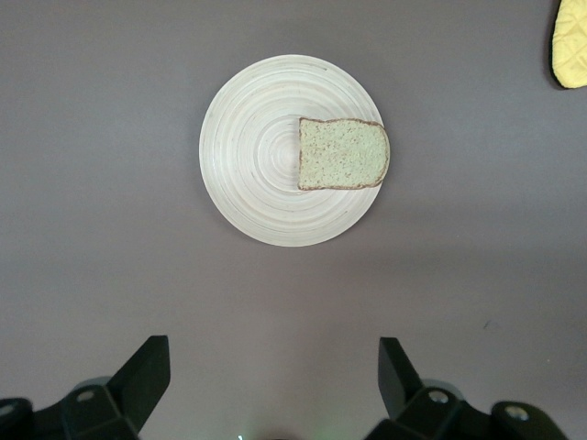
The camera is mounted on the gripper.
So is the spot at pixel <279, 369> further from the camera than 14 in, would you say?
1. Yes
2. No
1. Yes
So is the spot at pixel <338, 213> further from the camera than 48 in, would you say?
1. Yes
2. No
2. No
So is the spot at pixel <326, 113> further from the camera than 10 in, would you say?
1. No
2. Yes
2. Yes
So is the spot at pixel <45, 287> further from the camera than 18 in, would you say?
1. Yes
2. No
1. Yes
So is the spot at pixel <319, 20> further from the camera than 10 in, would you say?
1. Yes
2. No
1. Yes
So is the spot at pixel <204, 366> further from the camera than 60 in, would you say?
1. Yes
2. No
2. No
